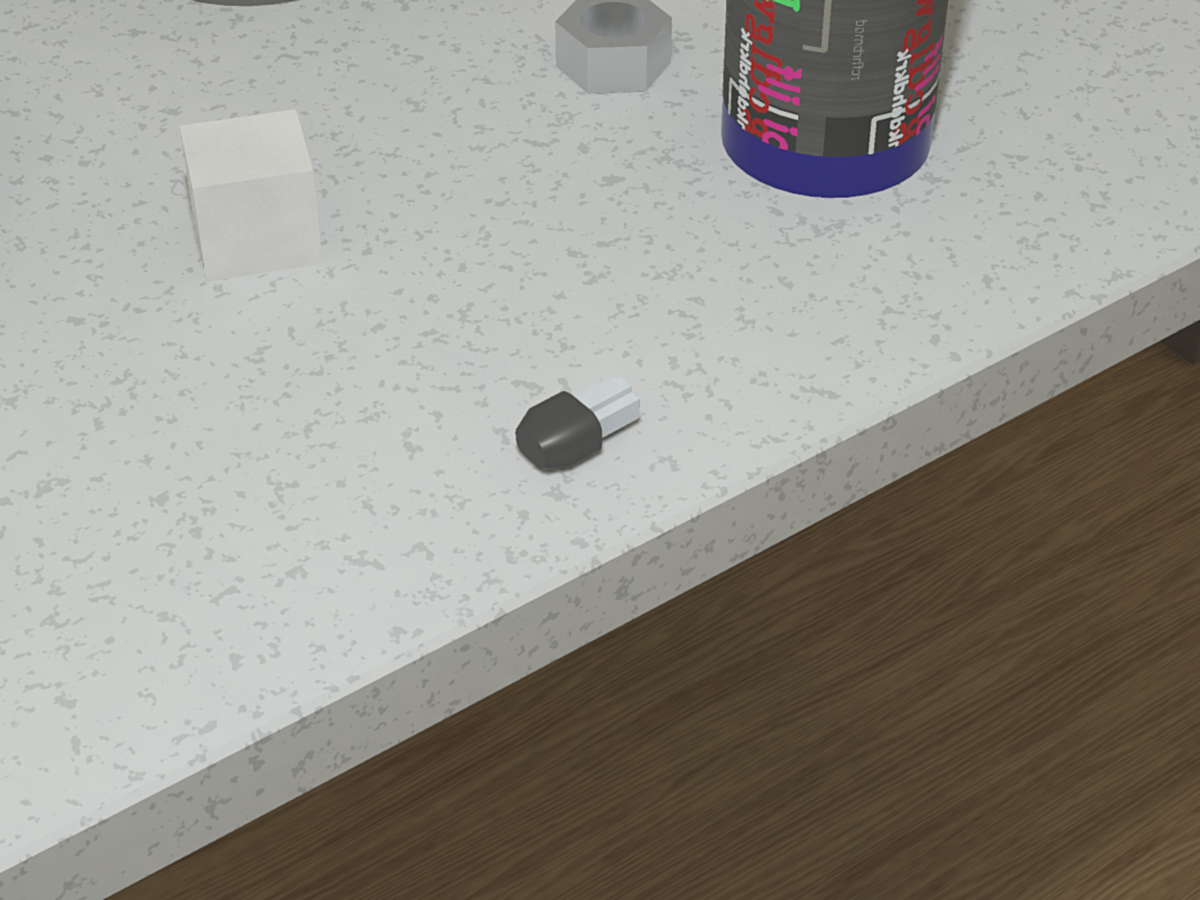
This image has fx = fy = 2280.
[request] Estimate the distance that separates the nut at (613, 44) and the surface at (641, 19). Report lengths in inches.
[reply] 0.9 inches
[request] So how far away from us is the surface at (244, 257) in this picture?
a: 54.0 inches
b: 25.4 inches
c: 114.9 inches
[reply] b
[request] How far is the surface at (585, 2) from where the picture was taken?
a: 28.6 inches
b: 13.2 inches
[reply] a
[request] Estimate how far the block at (252, 194) lies from the plug at (575, 423) in the physical scene.
a: 2.7 inches
b: 4.8 inches
c: 1.6 inches
[reply] b
[request] whats closer to the camera the nut at (613, 44) or the plug at (575, 423)
a: the plug
b: the nut
[reply] a
[request] Camera-wise, the surface at (1172, 793) or the surface at (829, 42), which is closer?
a: the surface at (1172, 793)
b: the surface at (829, 42)
[reply] b
